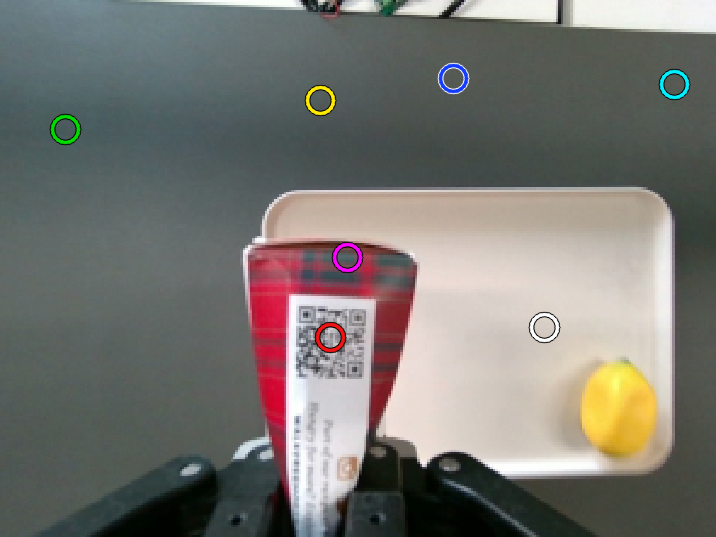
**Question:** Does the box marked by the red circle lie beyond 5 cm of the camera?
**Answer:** yes

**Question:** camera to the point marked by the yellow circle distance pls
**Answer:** 40.4 cm

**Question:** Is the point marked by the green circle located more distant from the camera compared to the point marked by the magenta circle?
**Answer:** yes

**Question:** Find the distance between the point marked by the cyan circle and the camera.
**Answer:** 41.5 cm

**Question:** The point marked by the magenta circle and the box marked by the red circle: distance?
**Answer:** 2.0 cm

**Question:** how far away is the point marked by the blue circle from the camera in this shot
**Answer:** 40.8 cm

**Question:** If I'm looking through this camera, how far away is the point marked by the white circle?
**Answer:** 41.1 cm

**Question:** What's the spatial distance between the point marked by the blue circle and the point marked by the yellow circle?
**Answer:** 12.7 cm

